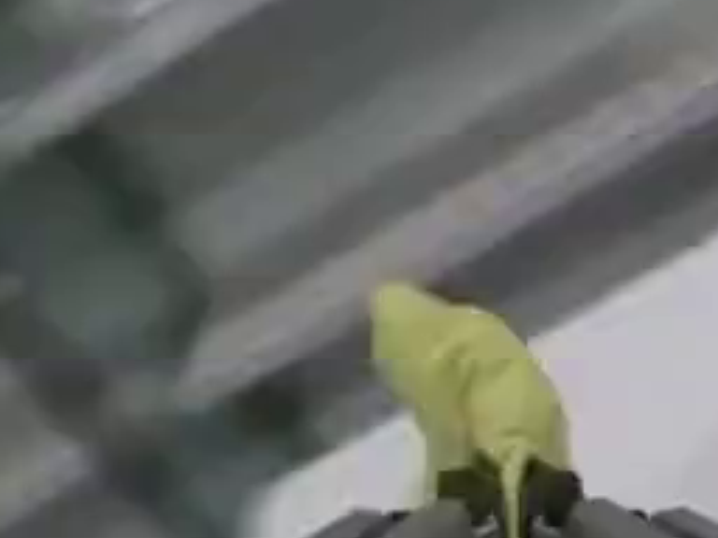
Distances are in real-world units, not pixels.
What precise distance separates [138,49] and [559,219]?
691mm

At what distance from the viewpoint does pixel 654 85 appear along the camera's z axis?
44.57 inches

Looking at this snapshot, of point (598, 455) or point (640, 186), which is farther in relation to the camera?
point (640, 186)

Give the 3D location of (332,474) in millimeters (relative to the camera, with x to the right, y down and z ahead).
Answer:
(-17, 147, 668)

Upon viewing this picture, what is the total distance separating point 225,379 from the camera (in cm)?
116.1

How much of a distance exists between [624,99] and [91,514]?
107.0 cm

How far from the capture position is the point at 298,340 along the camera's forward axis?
113.6cm

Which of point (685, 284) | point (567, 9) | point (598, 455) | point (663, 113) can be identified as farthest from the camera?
point (567, 9)

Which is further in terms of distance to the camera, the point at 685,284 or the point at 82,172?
the point at 82,172

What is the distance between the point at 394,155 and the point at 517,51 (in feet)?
0.80

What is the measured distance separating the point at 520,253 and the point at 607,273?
14.6cm

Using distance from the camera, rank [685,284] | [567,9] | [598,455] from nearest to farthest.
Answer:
1. [598,455]
2. [685,284]
3. [567,9]

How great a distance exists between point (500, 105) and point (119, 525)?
92.7 centimetres

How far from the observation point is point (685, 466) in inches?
18.58

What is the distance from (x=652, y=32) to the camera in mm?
1299

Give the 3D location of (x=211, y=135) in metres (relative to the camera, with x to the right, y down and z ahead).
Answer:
(-0.217, -0.201, 1.422)

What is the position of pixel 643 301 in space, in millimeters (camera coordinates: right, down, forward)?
(197, 22, 623)

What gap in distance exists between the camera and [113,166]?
139.4cm

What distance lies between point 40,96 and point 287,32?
407mm

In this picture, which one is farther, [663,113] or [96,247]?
[96,247]

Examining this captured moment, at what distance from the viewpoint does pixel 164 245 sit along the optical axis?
1.43 metres

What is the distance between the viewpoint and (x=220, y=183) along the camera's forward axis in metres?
1.45

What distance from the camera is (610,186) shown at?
1399mm
